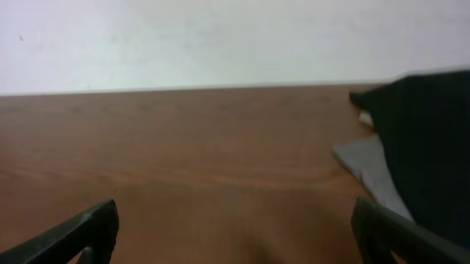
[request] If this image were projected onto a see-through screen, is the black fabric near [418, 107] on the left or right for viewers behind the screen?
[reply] left
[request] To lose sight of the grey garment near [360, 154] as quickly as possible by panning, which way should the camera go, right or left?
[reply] left
